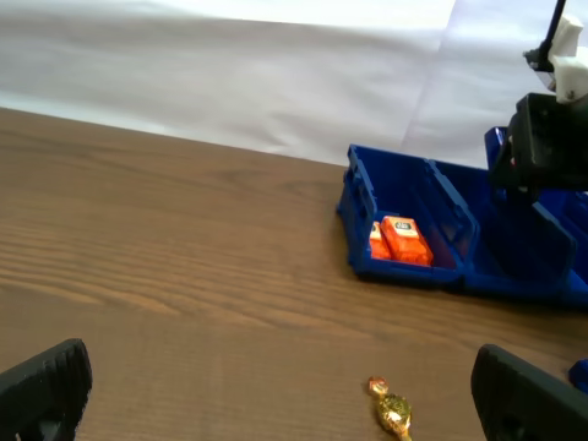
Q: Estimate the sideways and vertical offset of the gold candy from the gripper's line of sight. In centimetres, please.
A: Right: 7.4 cm, down: 15.5 cm.
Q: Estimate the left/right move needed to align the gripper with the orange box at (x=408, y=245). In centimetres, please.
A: Right: 11.9 cm.
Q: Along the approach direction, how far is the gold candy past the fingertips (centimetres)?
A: 11.2 cm.
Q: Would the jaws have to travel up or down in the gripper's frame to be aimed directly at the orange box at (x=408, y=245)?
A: Down.
